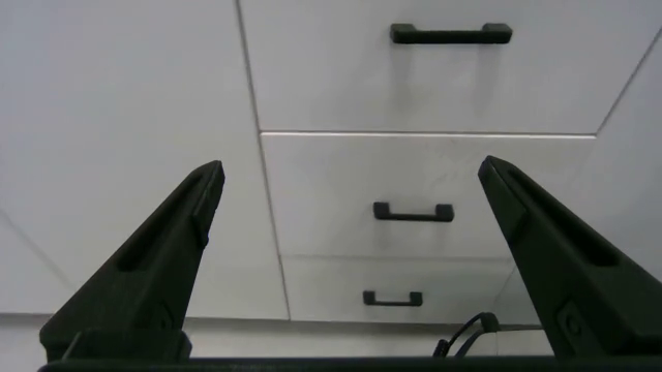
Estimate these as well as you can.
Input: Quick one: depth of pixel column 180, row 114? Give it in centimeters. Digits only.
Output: 35.3
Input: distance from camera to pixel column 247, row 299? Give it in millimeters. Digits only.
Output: 591
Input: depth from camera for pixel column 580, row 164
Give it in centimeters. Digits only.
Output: 39.5
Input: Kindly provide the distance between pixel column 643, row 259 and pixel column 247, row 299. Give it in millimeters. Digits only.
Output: 634
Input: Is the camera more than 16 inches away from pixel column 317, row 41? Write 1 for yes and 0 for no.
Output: 0
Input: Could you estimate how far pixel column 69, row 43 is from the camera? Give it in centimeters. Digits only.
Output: 30.8
